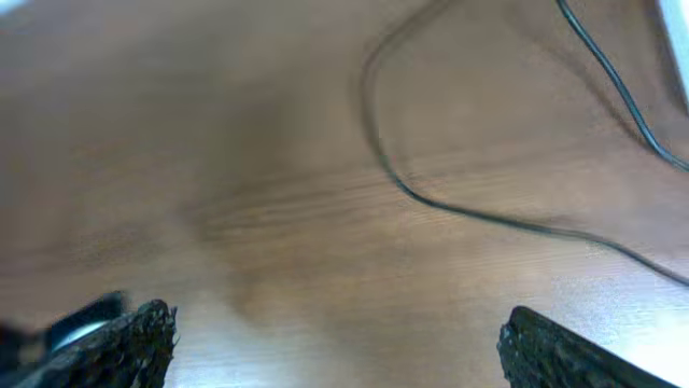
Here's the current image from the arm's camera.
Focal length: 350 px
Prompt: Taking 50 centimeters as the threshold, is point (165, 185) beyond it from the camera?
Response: No

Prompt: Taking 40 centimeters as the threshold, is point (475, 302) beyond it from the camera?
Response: No

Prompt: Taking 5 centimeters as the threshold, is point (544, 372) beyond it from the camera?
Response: Yes

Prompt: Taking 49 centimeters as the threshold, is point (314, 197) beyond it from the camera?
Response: No

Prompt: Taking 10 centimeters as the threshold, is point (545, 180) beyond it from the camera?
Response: Yes

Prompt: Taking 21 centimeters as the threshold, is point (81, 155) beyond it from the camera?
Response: Yes

